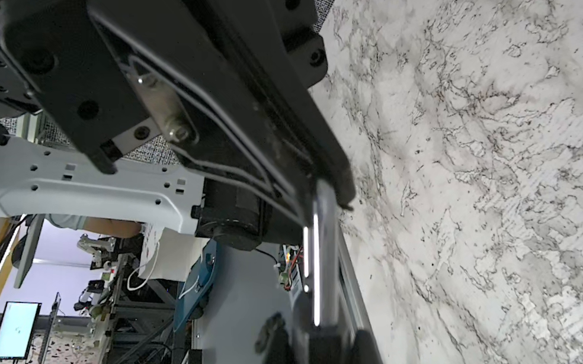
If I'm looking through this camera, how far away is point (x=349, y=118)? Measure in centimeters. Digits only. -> 48.9
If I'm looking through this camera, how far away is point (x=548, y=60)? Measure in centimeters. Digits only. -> 25.0
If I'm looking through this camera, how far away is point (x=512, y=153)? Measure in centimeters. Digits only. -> 26.8
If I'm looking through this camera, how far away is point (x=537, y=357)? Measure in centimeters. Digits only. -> 23.6
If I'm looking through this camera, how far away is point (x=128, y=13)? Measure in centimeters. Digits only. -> 10.3
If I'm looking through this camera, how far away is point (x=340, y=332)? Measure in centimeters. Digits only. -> 8.0
